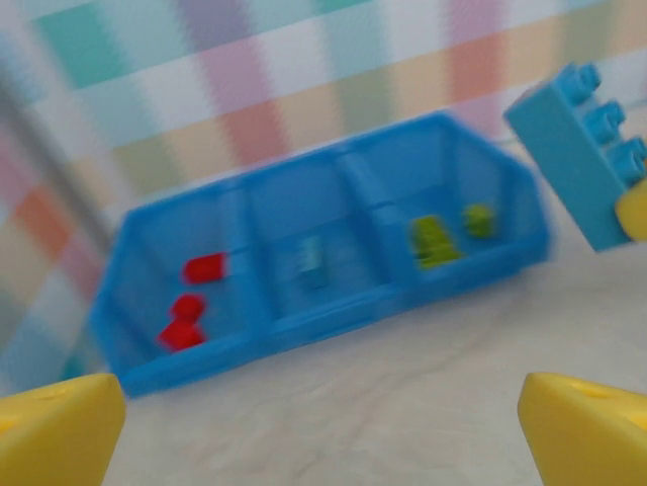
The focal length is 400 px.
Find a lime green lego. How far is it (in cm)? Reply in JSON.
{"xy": [477, 217], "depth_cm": 47.3}
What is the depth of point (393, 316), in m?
0.432
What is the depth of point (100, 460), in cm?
8.5
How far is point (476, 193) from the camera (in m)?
0.499
